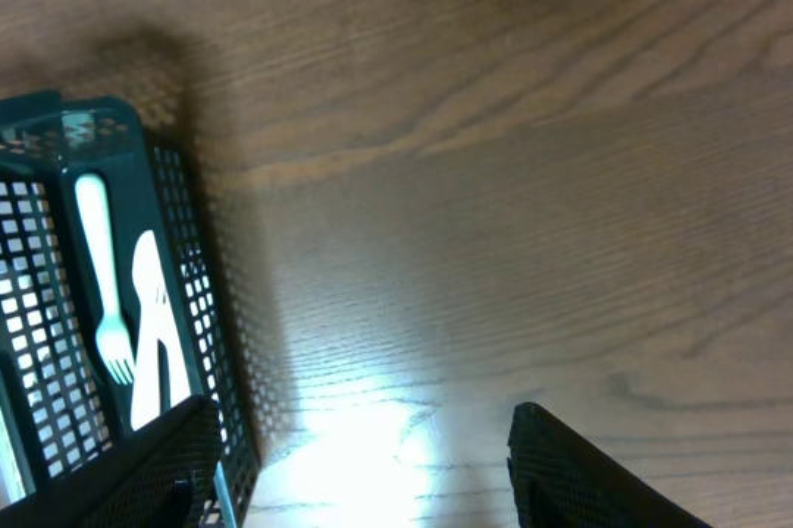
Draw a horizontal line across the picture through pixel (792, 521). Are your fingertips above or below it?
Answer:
Above.
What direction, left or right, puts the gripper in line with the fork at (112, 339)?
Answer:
Left.
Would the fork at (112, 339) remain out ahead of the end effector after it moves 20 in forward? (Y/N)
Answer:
N.
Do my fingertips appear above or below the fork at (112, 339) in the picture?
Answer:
Below.
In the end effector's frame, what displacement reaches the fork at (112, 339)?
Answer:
Left by 7.3 in, then down by 4.9 in, then forward by 8.6 in.
